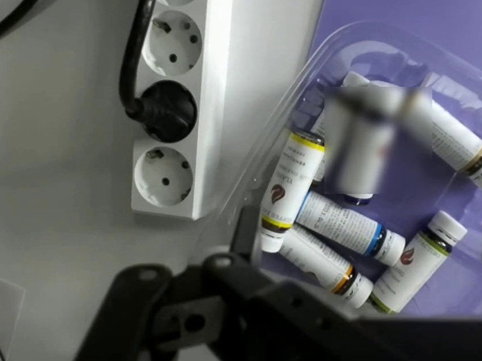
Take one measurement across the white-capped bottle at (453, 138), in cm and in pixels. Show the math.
Actual size ~ 2.4 cm
Opposite edges: (438, 156), (465, 126)
Apparent size = sqrt((465 - 438)**2 + (156 - 126)**2) = 40 px
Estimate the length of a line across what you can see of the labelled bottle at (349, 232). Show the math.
Actual size ~ 2.4 cm
Opposite edges: (343, 246), (359, 213)
Apparent size = sqrt((359 - 343)**2 + (246 - 213)**2) = 37 px
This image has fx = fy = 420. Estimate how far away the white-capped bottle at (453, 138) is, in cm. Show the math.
Depth = focal length * actual size / apparent size = 420 * 2.4 / 40 = 25.2 cm
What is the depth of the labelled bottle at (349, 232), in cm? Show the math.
Depth = focal length * actual size / apparent size = 420 * 2.4 / 37 = 27.2 cm
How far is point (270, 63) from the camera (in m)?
0.292
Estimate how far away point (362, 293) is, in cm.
28.4
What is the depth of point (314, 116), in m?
0.282
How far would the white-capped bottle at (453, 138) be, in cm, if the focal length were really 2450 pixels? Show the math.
Depth = focal length * actual size / apparent size = 2450 * 2.4 / 40 = 147.0 cm
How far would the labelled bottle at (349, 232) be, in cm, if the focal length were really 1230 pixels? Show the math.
Depth = focal length * actual size / apparent size = 1230 * 2.4 / 37 = 79.8 cm
